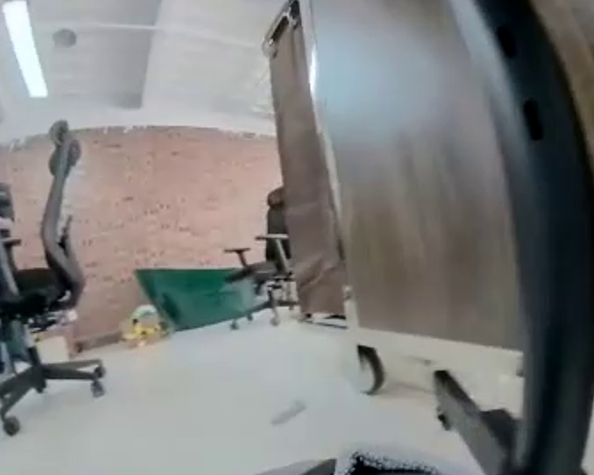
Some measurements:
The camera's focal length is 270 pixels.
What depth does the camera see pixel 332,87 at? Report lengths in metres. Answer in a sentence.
Pixel 332,87 is at a depth of 0.552 metres.
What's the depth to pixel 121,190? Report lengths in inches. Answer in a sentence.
From the viewpoint of this photo, pixel 121,190 is 134.3 inches away.
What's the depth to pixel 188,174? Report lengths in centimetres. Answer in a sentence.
Pixel 188,174 is at a depth of 389.1 centimetres.
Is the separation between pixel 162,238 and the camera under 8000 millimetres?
yes
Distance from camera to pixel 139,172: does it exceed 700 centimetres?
no
